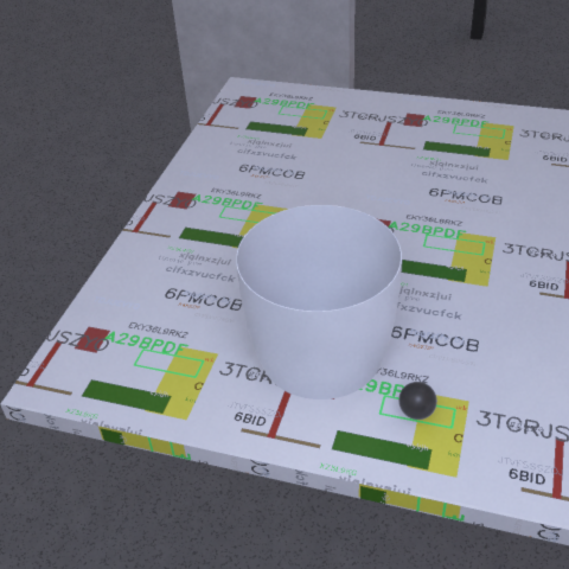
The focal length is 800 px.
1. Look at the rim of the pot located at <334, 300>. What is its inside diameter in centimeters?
16.8 centimeters
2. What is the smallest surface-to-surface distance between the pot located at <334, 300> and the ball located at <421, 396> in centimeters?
3.9 centimeters
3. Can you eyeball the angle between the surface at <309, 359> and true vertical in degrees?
5 degrees
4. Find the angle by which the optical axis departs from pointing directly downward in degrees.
48 degrees
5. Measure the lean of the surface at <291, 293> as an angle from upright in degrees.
11 degrees
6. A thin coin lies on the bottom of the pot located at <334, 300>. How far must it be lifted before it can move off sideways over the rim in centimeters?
14.5 centimeters
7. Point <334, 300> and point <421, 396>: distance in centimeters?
19.0 centimeters
